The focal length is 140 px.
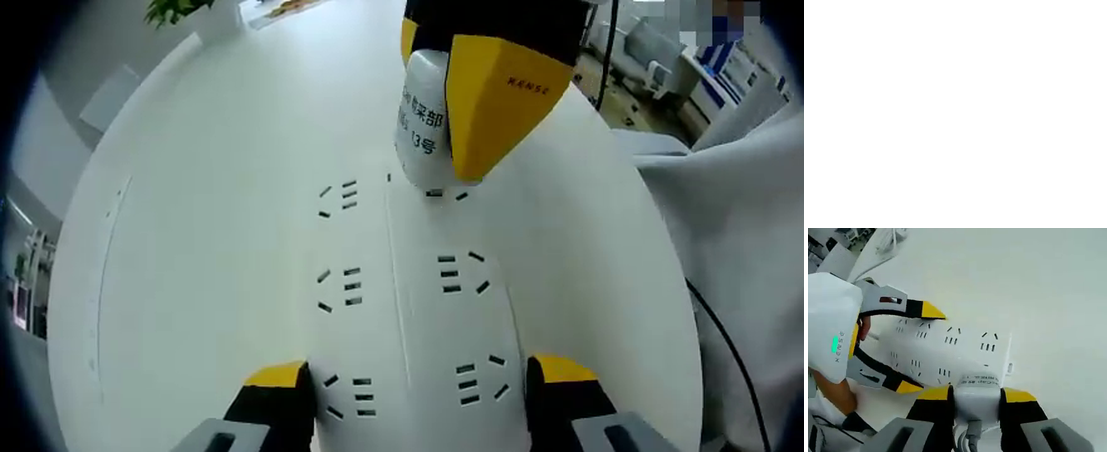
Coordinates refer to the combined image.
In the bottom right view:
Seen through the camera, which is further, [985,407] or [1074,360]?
[1074,360]

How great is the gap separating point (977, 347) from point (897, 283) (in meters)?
0.227

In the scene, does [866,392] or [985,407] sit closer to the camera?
[985,407]

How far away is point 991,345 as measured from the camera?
153mm

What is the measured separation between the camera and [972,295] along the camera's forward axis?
200 mm

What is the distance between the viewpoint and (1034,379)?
0.502ft

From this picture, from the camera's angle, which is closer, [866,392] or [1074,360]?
[1074,360]

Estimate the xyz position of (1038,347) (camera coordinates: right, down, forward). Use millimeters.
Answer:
(100, 11, 157)

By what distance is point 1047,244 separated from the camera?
165mm

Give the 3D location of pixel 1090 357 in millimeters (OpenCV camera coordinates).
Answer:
(174, 29, 125)

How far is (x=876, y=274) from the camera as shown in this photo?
314 millimetres

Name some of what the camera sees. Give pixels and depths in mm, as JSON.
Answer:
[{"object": "white power strip", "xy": [954, 344], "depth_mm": 168}, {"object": "white charger", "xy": [976, 387], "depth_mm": 94}]

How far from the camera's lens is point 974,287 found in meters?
0.200

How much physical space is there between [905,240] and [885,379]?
0.353 metres

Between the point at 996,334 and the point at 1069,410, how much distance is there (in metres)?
0.148

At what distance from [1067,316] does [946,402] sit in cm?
17.9

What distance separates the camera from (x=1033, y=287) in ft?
0.552

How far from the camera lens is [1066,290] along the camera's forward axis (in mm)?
149
